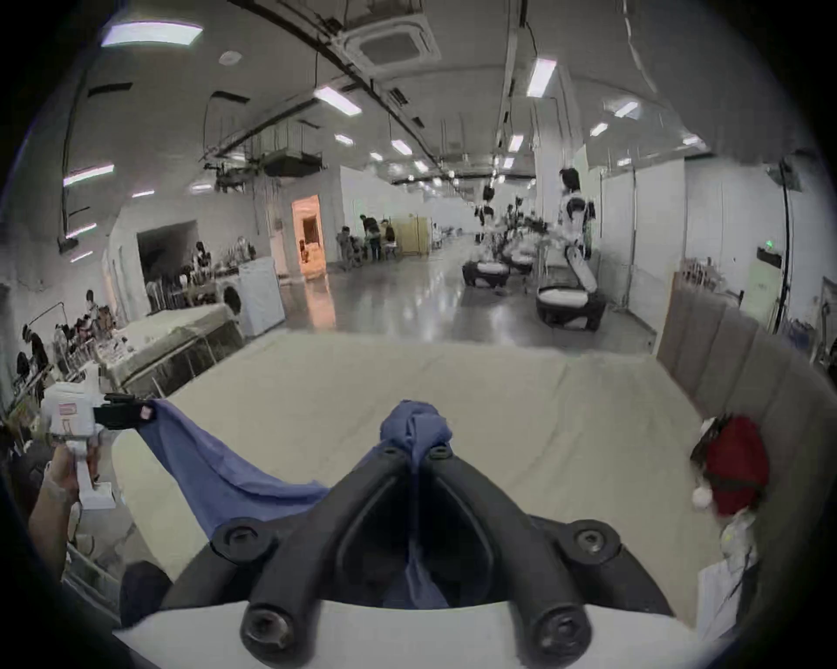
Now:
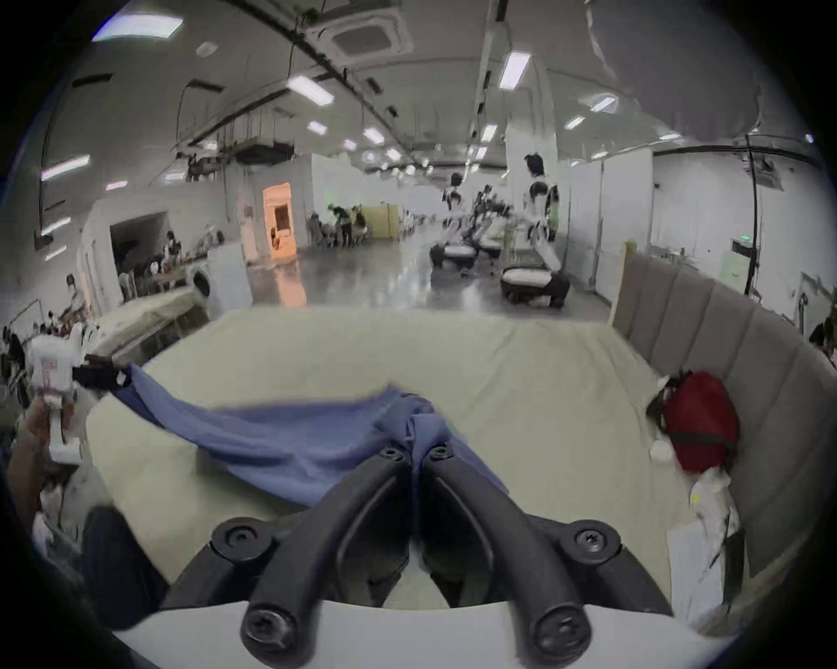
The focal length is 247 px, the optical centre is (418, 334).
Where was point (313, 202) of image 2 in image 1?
[343, 215]
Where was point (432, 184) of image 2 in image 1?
[460, 196]
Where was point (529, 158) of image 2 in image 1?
[563, 173]
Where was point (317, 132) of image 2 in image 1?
[344, 144]
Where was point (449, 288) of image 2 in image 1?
[482, 306]
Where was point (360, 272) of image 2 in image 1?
[389, 288]
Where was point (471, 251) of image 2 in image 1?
[504, 268]
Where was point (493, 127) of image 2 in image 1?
[520, 136]
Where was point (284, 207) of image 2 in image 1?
[312, 218]
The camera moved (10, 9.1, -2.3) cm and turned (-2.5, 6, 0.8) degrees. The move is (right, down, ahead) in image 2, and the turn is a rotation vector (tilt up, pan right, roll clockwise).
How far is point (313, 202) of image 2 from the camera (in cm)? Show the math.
Same point in image 1: (343, 215)
Lens distortion: too large to triangulate
Depth by eye ~ 583.4 cm
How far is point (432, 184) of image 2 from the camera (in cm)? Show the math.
Same point in image 1: (460, 196)
Lens distortion: too large to triangulate
Depth by eye ~ 668.9 cm
